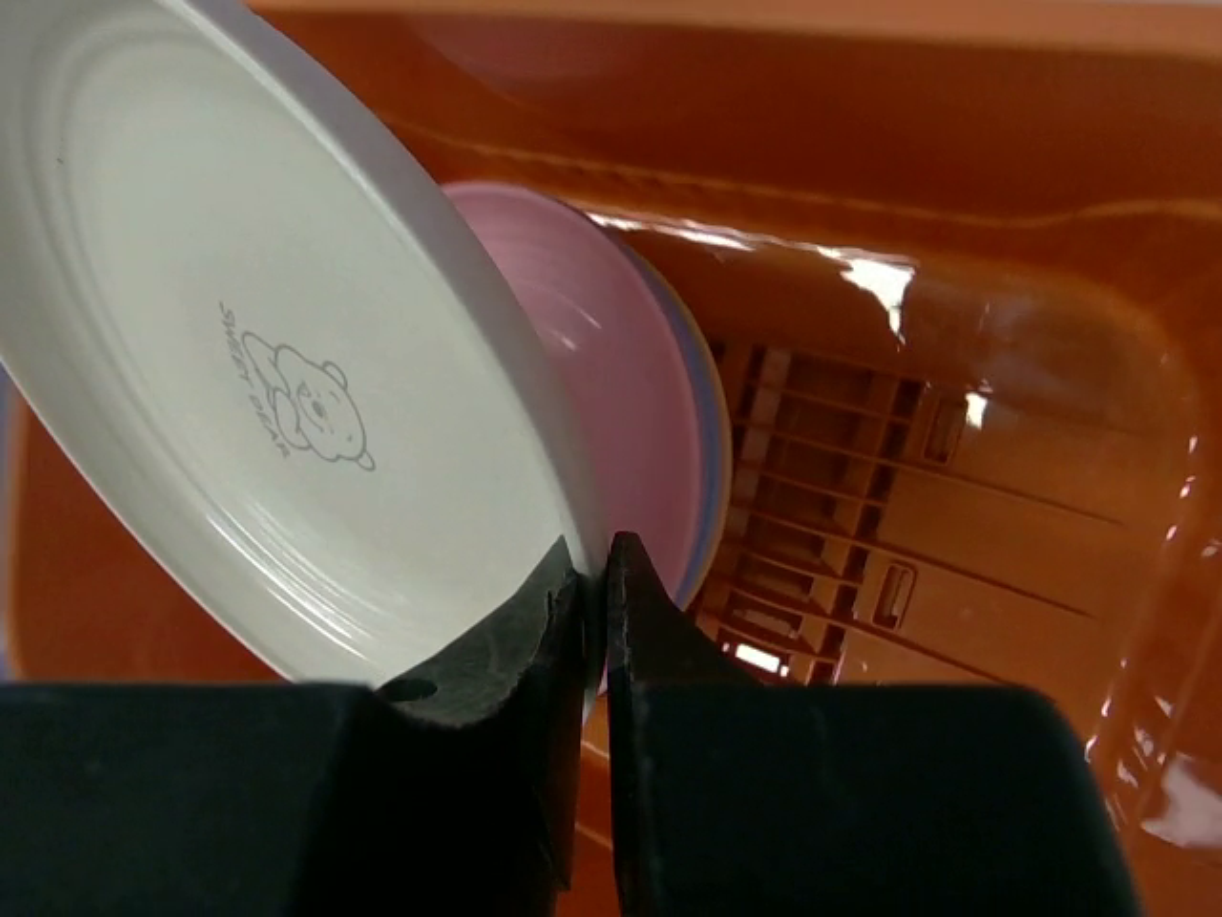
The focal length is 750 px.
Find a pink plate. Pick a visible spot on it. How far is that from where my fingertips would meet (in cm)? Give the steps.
Where the fingertips would meet: at (599, 548), depth: about 14.9 cm
Pink plate: at (596, 314), depth: about 24.0 cm
Ahead = object depth - fingertip depth = 24.0 - 14.9 = 9.1 cm
Right of the fingertips: about -0.4 cm
Down from the fingertips: about -6.3 cm
Straight-line distance = sqrt(ahead^2 + right^2 + down^2) = sqrt(9.1^2 + (-0.4)^2 + (-6.3)^2) = 11.1 cm
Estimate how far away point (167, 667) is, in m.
0.305
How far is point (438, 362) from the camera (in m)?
0.139
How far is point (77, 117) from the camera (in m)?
0.150
